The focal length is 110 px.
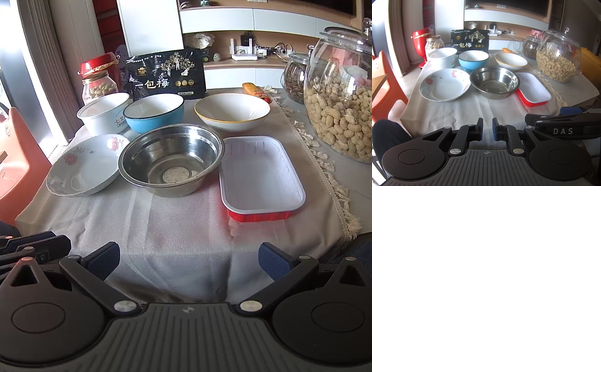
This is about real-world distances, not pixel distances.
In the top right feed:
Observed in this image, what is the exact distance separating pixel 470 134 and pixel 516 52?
30.41 inches

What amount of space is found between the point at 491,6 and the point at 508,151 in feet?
6.82

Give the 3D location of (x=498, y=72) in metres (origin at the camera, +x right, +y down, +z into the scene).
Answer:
(0.046, -0.089, 0.422)

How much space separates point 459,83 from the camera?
0.40 metres

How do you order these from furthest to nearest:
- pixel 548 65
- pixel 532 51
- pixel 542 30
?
1. pixel 542 30
2. pixel 532 51
3. pixel 548 65

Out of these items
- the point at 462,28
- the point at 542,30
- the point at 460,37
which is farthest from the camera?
the point at 542,30

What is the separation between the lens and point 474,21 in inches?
60.92

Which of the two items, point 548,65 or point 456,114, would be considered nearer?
point 456,114

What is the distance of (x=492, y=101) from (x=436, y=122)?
18.9 centimetres

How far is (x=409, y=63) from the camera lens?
4.412 ft

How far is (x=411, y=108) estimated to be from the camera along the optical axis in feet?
0.95

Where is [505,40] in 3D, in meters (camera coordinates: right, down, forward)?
(0.347, -0.979, 1.782)

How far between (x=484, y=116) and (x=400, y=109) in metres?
0.90

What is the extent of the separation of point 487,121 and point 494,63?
369 millimetres

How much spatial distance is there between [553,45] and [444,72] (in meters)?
0.54

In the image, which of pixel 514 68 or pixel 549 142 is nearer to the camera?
pixel 549 142

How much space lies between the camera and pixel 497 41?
5.776 feet

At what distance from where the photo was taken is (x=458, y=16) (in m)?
1.28

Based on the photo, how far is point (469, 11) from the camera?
4.183ft

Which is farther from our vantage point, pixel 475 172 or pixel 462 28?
pixel 462 28

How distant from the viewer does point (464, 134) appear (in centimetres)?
8.2

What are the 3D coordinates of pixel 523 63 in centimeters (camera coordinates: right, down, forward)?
(17.7, -15.0, 47.8)

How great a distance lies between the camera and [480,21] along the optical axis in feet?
5.36
